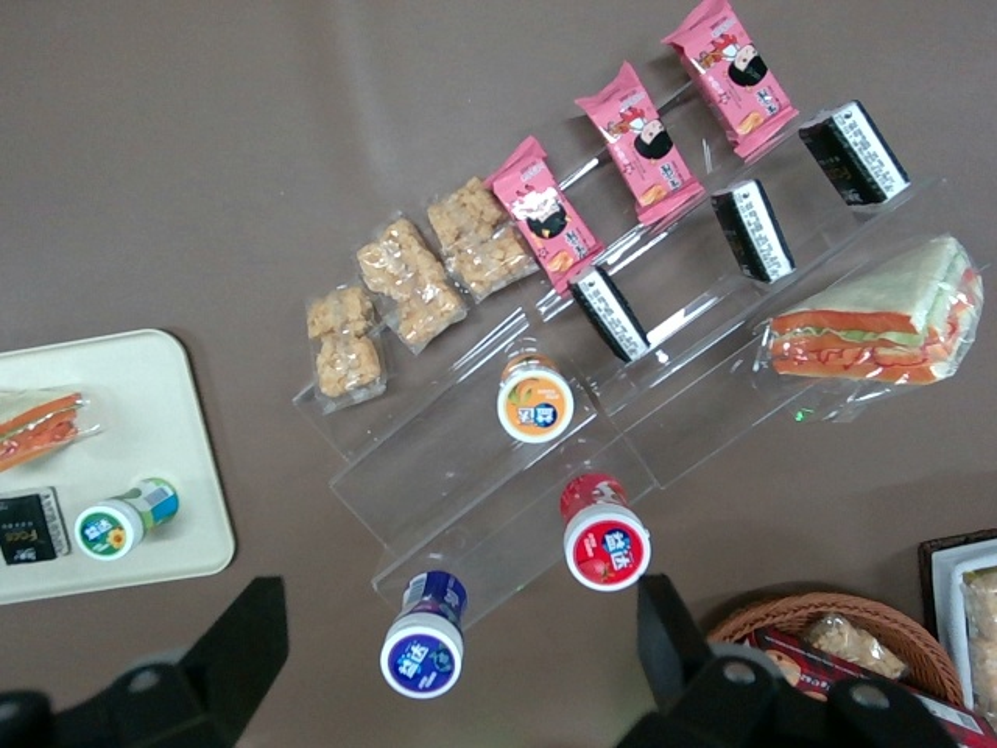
Operator: How far is the blue-lidded jar located at 424,642 displaced vertically from the end effector's aim, in the end effector frame (m)?
Robot: down: 0.15 m
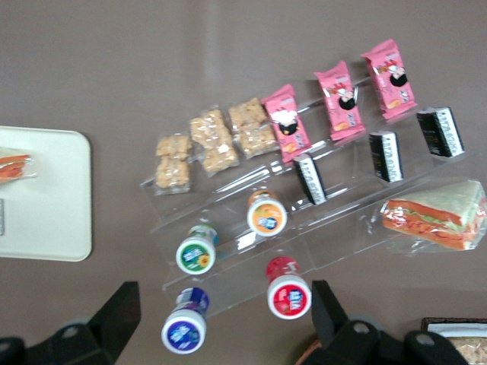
Operator: How far is the blue-lidded jar located at 183,332 displaced vertically from the end effector's aim, in the end effector frame (m)?
Robot: down: 0.17 m
